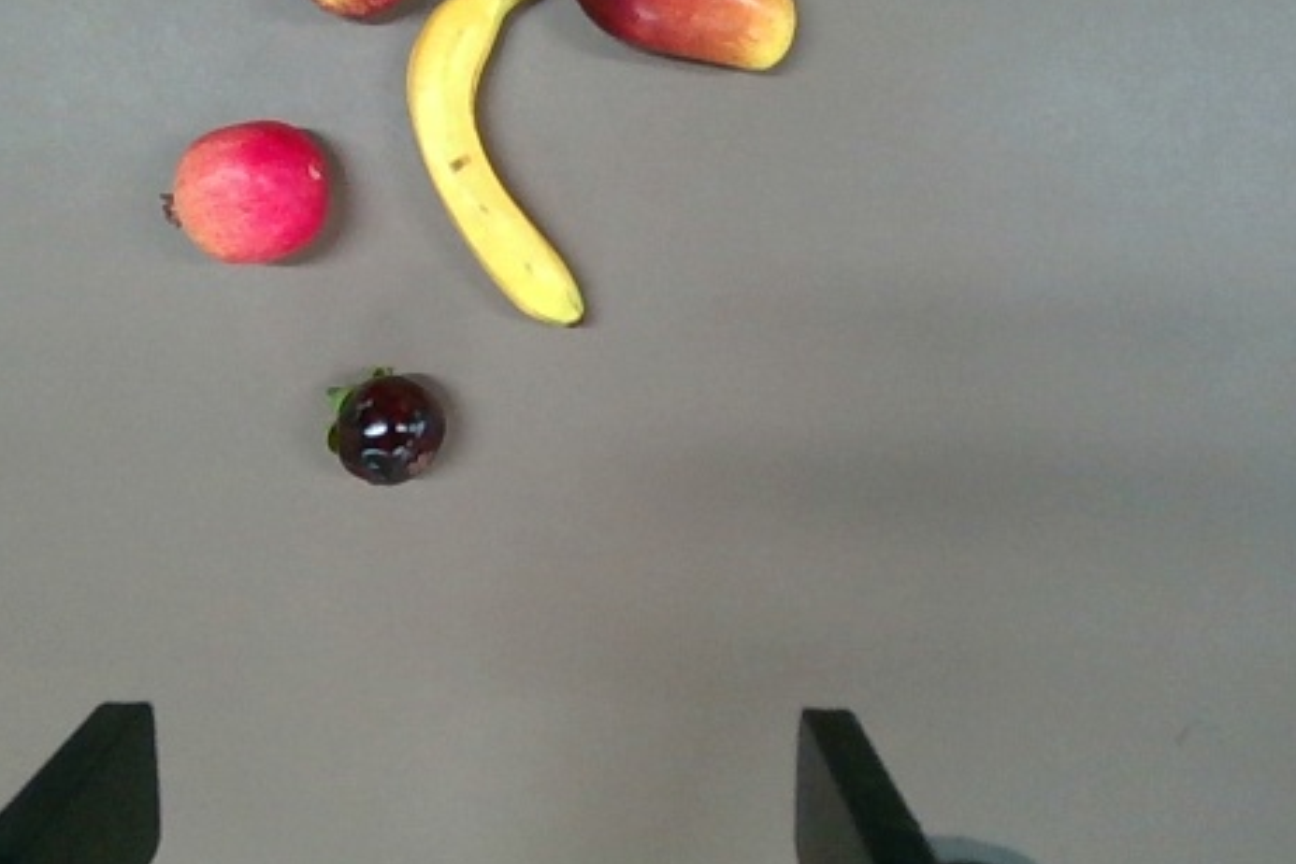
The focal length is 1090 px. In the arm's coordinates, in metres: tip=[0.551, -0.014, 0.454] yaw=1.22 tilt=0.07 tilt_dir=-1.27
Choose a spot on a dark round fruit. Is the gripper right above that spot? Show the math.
Dark round fruit: at (388, 424)
Going straight down, the gripper lands at: (570, 360)
Error right in the picture ≈ -0.095 m
Error up in the picture ≈ -0.027 m
Picture right, in the arm's axes = (cos(yaw), sin(yaw)) = (cos(1.22), sin(1.22)) = (0.344, 0.939)
Picture up, in the arm's axes = (-sin(yaw), cos(yaw)) = (-0.939, 0.344)
Move = error right × picture right + error up × picture up = -0.095 × (0.344, 0.939) + (-0.027) × (-0.939, 0.344) = (-0.007, -0.098) m
New position = tip + move = (0.551, -0.014) + (-0.007, -0.098) = (0.544, -0.112) m
Length of the move = √((-0.007)² + (-0.098)²) = 0.098 m
Lined up (within 0.02 m)? 0.098 ≥ 0.02, so no
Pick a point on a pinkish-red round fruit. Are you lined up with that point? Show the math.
Pinkish-red round fruit: at (251, 189)
Going straight down, the gripper lands at: (570, 360)
Error right in the picture ≈ -0.155 m
Error up in the picture ≈ 0.099 m
Picture right, in the arm's axes = (cos(yaw), sin(yaw)) = (cos(1.22), sin(1.22)) = (0.344, 0.939)
Picture up, in the arm's axes = (-sin(yaw), cos(yaw)) = (-0.939, 0.344)
Move = error right × picture right + error up × picture up = -0.155 × (0.344, 0.939) + 0.099 × (-0.939, 0.344) = (-0.146, -0.111) m
New position = tip + move = (0.551, -0.014) + (-0.146, -0.111) = (0.405, -0.125) m
Length of the move = √((-0.146)² + (-0.111)²) = 0.183 m
Lined up (within 0.02 m)? 0.183 ≥ 0.02, so no
